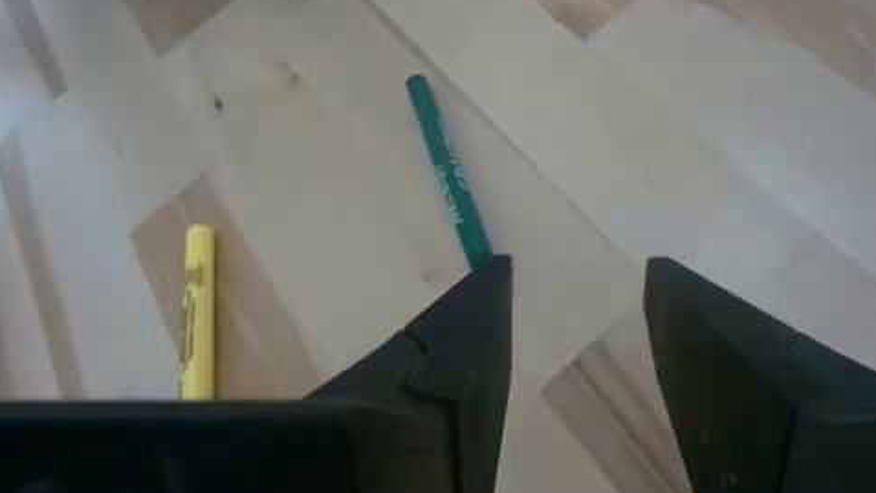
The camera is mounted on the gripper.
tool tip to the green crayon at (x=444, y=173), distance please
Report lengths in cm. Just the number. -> 10.4
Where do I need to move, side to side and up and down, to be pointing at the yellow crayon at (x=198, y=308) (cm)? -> left by 12.1 and down by 5.6
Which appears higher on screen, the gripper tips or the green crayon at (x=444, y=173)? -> the green crayon at (x=444, y=173)
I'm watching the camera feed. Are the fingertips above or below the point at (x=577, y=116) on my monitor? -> below
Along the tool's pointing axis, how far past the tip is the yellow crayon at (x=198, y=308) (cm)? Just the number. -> 7.6
